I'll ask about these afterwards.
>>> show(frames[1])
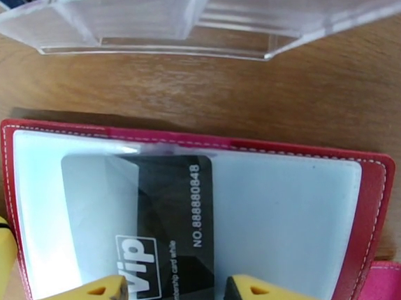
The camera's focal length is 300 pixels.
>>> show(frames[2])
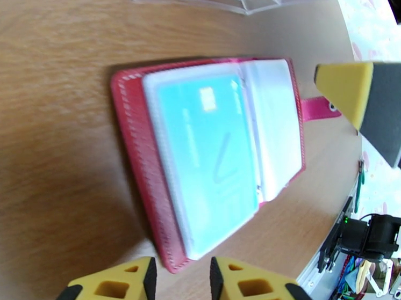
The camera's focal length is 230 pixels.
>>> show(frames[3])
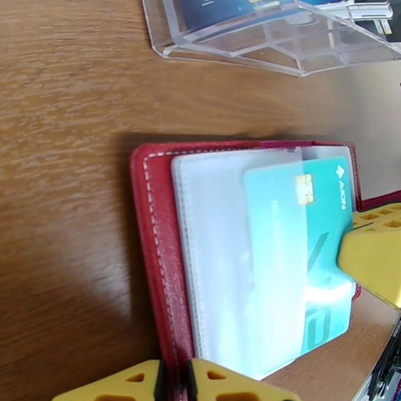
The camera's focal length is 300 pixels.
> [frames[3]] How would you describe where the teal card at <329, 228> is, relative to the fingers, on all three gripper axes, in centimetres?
Go 5.9 cm to the right, 2.9 cm up and 4.0 cm forward.
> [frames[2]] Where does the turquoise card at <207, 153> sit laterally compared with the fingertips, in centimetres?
Something like 0.7 cm to the right.
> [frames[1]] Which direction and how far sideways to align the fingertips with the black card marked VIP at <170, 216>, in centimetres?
Probably 0.8 cm to the left.
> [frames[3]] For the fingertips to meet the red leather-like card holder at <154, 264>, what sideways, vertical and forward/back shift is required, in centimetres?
0.9 cm to the left, 3.6 cm up and 0.8 cm forward in the gripper frame.
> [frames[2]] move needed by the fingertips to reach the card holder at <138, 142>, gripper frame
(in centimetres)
Shift 2.1 cm to the left, 4.7 cm up and 2.2 cm forward.
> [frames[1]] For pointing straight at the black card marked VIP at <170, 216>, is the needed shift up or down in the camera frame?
The gripper should go up.
